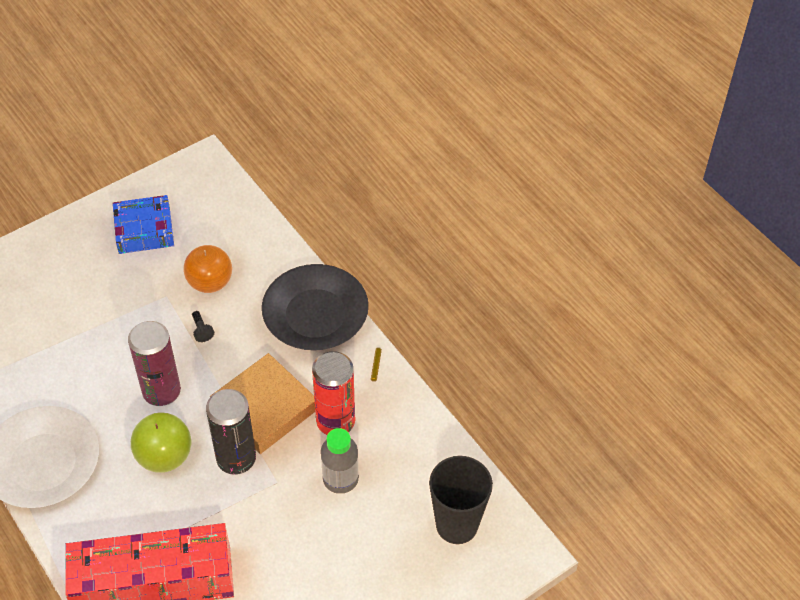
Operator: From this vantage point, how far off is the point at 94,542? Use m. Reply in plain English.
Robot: Roughly 1.65 meters from the viewpoint.
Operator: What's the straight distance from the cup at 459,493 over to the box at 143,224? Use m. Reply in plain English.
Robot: 0.64 meters
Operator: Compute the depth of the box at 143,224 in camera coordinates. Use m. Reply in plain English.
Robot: Somewhere near 2.00 meters.
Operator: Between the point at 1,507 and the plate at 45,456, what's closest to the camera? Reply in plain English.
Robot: The plate at 45,456 is closer.
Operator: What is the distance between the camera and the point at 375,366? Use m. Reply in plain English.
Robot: It's roughly 1.88 meters from the lens.
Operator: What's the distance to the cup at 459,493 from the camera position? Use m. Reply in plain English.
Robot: It's 1.73 meters away.
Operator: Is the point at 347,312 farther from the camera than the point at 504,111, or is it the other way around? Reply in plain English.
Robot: The point at 504,111 is deeper.
